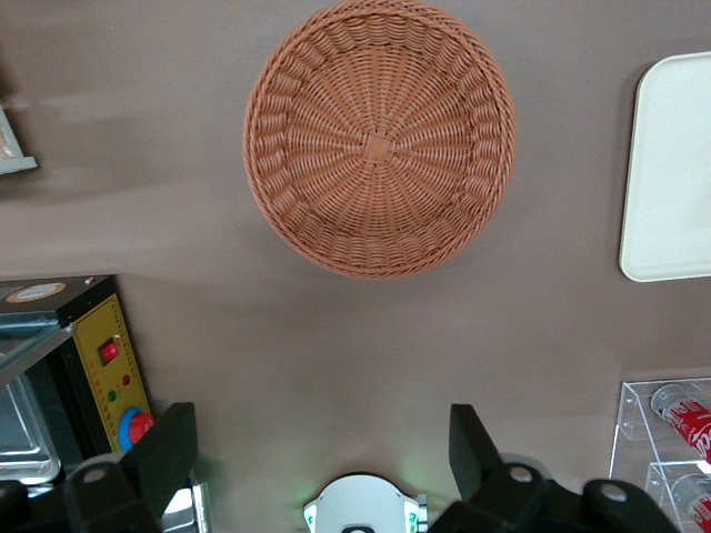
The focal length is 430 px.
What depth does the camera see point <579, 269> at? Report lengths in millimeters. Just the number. 563
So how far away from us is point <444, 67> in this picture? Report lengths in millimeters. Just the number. 465
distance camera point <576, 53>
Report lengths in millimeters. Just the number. 477
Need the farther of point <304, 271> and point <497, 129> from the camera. point <304, 271>
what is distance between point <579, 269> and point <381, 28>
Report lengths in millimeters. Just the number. 383
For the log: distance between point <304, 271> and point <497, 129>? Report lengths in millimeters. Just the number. 290
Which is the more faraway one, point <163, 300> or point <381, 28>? point <163, 300>
